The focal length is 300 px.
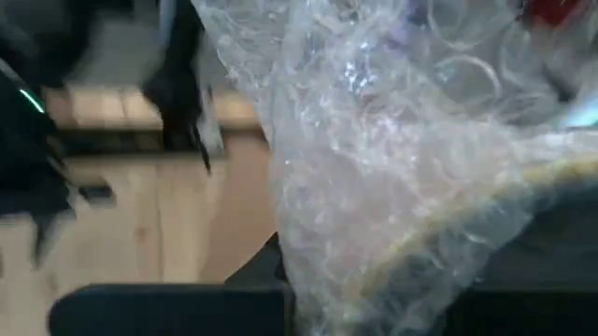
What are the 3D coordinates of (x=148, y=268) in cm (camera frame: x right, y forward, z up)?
(-22.2, 44.3, -14.6)

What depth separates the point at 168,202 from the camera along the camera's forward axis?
520 millimetres

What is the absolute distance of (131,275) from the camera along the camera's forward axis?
42.9 cm

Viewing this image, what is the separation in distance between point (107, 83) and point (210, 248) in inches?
14.08

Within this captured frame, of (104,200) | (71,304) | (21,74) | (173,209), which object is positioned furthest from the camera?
(173,209)

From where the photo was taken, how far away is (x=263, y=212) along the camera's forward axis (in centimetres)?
56.8

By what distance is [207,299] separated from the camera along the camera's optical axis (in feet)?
0.11

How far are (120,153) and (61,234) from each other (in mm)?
169

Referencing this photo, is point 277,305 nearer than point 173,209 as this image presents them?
Yes

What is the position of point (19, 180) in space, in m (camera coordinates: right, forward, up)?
(-0.269, 0.288, -0.011)

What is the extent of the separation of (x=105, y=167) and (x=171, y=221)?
0.517 feet

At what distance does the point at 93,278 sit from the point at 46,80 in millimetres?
268

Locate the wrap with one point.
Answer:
[374,159]

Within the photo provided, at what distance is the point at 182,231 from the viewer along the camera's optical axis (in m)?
0.49

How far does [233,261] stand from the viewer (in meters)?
0.49

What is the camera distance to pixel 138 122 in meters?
0.55

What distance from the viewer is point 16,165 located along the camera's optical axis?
0.29 metres

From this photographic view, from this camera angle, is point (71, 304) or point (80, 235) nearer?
point (71, 304)
